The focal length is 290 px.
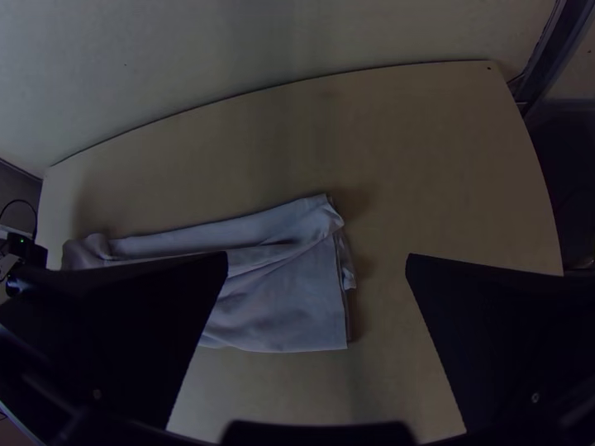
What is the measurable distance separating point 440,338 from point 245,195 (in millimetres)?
363

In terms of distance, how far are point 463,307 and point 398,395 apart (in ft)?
1.064

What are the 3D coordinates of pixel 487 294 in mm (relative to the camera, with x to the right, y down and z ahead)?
(46, 19, 57)

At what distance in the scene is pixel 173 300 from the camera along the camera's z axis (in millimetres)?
74

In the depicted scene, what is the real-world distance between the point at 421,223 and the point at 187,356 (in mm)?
330

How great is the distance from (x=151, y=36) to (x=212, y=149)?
21.6 cm

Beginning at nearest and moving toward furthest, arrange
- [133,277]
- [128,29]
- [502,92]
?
[133,277]
[128,29]
[502,92]

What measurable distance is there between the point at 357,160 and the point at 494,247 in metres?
0.227

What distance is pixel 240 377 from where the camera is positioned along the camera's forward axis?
360 millimetres

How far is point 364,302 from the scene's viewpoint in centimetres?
34.3

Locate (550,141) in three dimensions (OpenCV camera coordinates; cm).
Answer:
(69.3, -19.9, 52.3)

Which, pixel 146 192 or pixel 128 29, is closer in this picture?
pixel 128 29

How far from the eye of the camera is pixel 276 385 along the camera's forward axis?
0.346 m

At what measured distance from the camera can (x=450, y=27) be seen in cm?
31.1

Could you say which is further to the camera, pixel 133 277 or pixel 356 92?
pixel 356 92

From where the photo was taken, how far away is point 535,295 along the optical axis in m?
0.041

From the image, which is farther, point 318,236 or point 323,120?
point 323,120

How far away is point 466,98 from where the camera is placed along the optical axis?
1.159 ft

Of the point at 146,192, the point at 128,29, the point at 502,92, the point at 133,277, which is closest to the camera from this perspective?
the point at 133,277

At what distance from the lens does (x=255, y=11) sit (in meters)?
0.303

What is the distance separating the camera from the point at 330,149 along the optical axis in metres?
0.393

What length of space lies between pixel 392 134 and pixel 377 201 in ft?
0.337

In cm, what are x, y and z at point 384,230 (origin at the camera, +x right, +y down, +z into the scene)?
(11.1, 1.1, 35.3)
